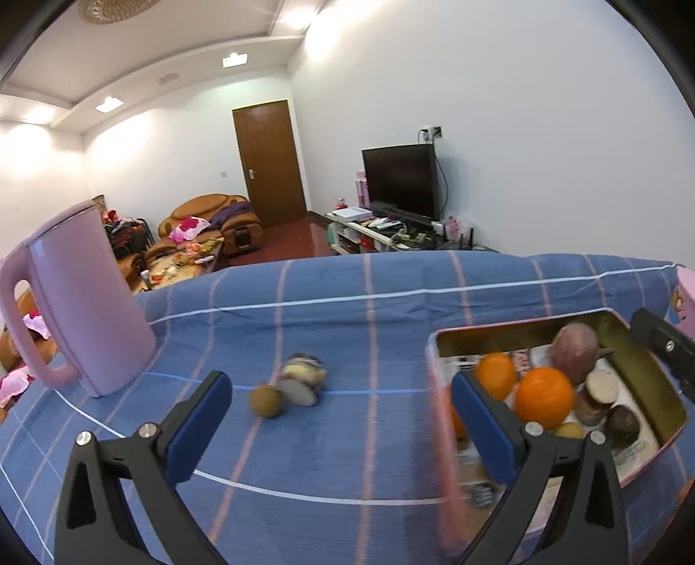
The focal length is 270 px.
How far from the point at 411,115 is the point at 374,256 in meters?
1.673

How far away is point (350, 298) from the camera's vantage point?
0.814 ft

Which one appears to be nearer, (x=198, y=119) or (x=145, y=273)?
(x=145, y=273)

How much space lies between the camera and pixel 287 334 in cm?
25.1

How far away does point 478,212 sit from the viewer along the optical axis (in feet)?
4.055

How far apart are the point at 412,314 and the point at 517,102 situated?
1230mm

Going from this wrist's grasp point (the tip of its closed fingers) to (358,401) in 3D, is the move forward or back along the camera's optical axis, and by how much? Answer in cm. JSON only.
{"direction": "forward", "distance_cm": 6.5}

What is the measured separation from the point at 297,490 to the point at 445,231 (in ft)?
4.488

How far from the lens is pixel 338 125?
238.1 centimetres

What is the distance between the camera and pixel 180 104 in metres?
2.713

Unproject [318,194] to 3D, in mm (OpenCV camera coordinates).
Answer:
(-320, -1501, 3706)

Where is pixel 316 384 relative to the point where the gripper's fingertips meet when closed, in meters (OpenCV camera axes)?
(-0.018, 0.032, 0.065)

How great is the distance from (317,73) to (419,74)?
6.288 ft

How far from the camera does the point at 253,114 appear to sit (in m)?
3.279

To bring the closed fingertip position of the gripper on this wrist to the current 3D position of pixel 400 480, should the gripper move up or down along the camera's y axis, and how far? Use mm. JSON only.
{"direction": "down", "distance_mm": 78}

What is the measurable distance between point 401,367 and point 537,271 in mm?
172

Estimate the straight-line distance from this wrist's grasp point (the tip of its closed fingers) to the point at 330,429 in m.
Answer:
0.076

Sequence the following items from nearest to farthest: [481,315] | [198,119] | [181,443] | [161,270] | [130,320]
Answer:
[181,443] < [481,315] < [130,320] < [161,270] < [198,119]

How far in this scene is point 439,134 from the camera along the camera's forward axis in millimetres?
1265

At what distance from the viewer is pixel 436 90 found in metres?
1.115

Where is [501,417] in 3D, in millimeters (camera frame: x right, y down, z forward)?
(53, 39, 69)

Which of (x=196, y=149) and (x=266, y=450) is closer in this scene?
(x=266, y=450)

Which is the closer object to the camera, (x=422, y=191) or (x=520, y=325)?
(x=520, y=325)

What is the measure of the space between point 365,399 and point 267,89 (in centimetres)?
466.4

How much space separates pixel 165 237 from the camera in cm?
309.3

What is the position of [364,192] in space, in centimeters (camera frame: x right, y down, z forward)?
(20.9, -88.5, 212.2)

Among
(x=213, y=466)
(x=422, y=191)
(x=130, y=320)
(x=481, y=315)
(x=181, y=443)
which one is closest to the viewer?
(x=181, y=443)
